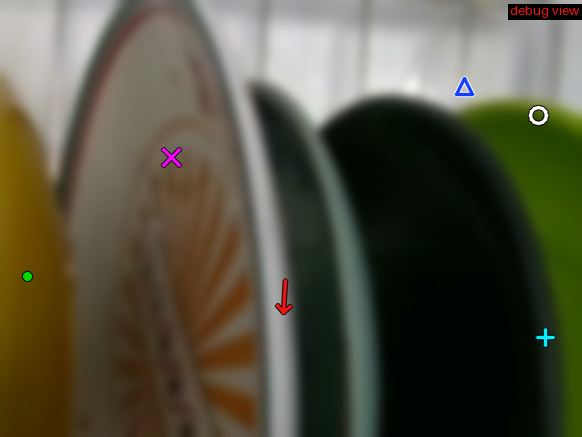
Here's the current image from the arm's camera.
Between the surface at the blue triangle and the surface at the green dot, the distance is 185 mm.
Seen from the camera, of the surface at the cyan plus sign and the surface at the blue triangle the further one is the surface at the blue triangle.
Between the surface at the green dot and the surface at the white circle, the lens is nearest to the surface at the green dot.
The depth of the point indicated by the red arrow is 132 mm.
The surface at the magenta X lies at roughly 173 mm from the camera.
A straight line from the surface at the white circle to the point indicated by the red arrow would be 94 mm long.
